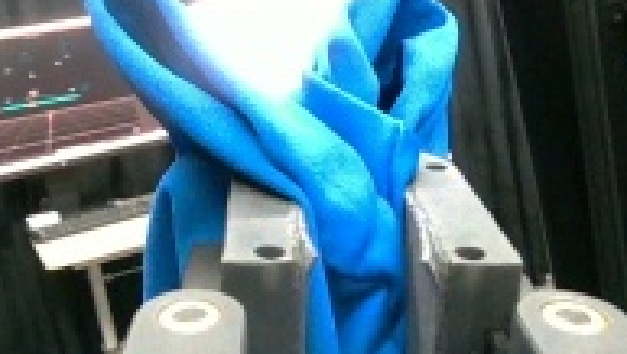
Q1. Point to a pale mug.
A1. I can't answer that: there isn't a pale mug in the photo.

Q2. Where in the image do you see a lit monitor, and how far from the camera (in millimetres)?
A2. (21, 99), 1606 millimetres

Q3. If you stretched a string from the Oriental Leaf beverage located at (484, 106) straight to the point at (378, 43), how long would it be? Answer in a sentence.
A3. I can't find the Oriental Leaf beverage in this picture.

